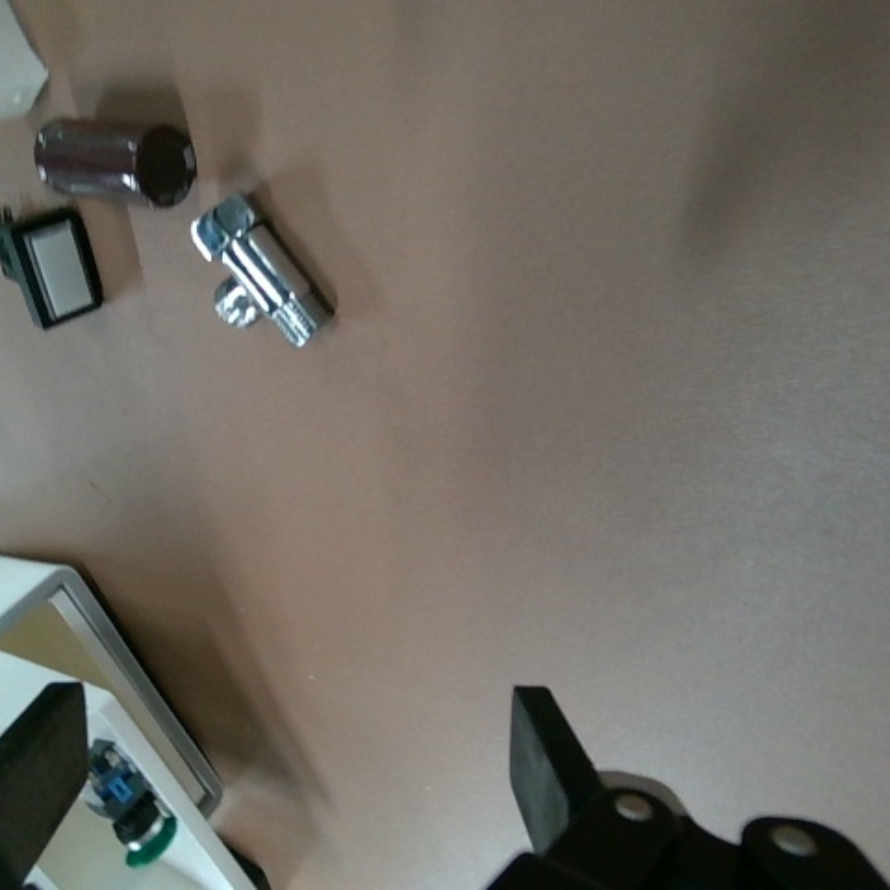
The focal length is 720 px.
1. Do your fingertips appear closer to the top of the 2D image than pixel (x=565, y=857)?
yes
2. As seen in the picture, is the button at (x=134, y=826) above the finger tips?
no
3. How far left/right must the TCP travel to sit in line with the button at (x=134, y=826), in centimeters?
12.4 cm to the left
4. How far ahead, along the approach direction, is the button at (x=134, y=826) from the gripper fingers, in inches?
10.9 in
